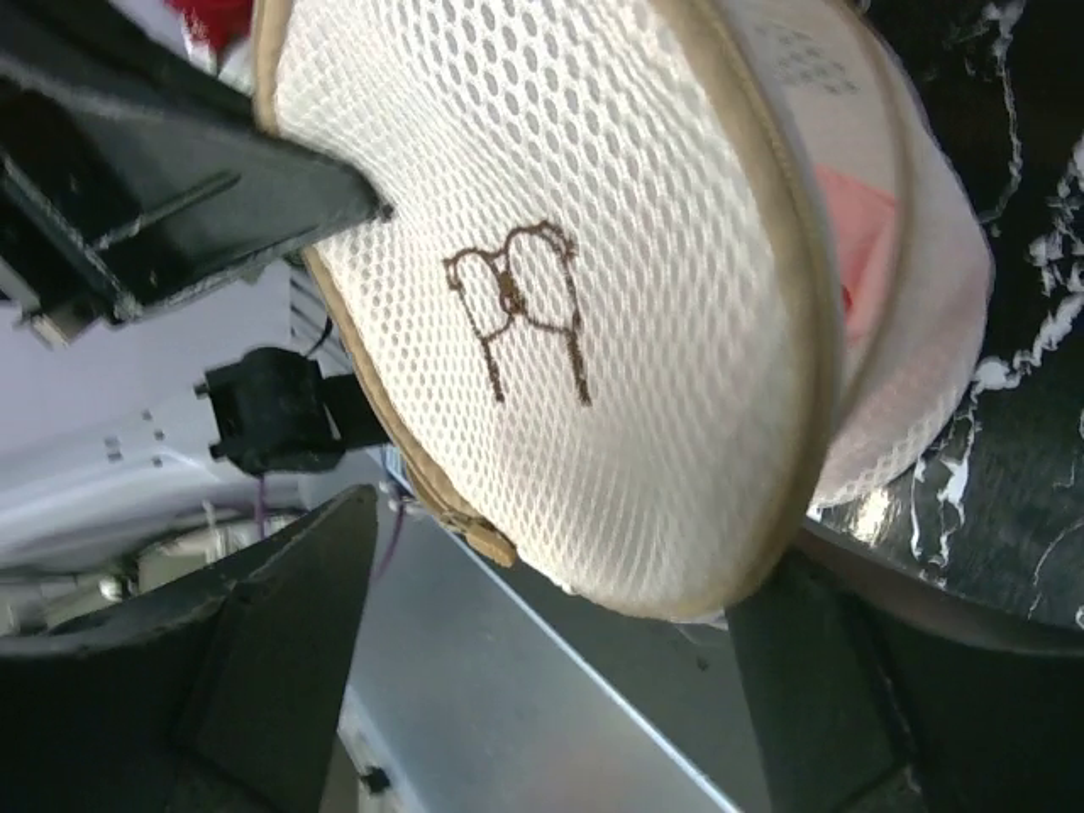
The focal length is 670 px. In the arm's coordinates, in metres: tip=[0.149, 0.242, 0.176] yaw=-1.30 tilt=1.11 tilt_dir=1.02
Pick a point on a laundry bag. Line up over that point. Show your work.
Laundry bag: at (661, 305)
Spot straight below the gripper: (540, 500)
Error right in the image ~ 0.046 m
Error up in the image ~ 0.042 m
Image right, in the arm's axes = (cos(yaw), sin(yaw)) = (cos(-1.30), sin(-1.30)) = (0.267, -0.964)
Image up, in the arm's axes = (-sin(yaw), cos(yaw)) = (0.964, 0.267)
Move = error right * image right + error up * image up = 0.046 * (0.267, -0.964) + 0.042 * (0.964, 0.267) = (0.053, -0.033) m
New position = tip + move = (0.149, 0.242) + (0.053, -0.033) = (0.202, 0.209) m
Distance to move = sqrt(0.053**2 + (-0.033)**2) = 0.062 m
Lined up before moving (within 0.02 m)? 0.062 >= 0.02, so no
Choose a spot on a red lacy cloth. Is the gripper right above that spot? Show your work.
Red lacy cloth: at (215, 24)
Spot straight below the gripper: (540, 500)
Error right in the image ~ -0.383 m
Error up in the image ~ 0.231 m
Image right, in the arm's axes = (cos(yaw), sin(yaw)) = (cos(-1.30), sin(-1.30)) = (0.267, -0.964)
Image up, in the arm's axes = (-sin(yaw), cos(yaw)) = (0.964, 0.267)
Move = error right * image right + error up * image up = -0.383 * (0.267, -0.964) + 0.231 * (0.964, 0.267) = (0.120, 0.431) m
New position = tip + move = (0.149, 0.242) + (0.120, 0.431) = (0.269, 0.673) m
Distance to move = sqrt(0.120**2 + 0.431**2) = 0.447 m
Lined up (within 0.02 m)? 0.447 >= 0.02, so no
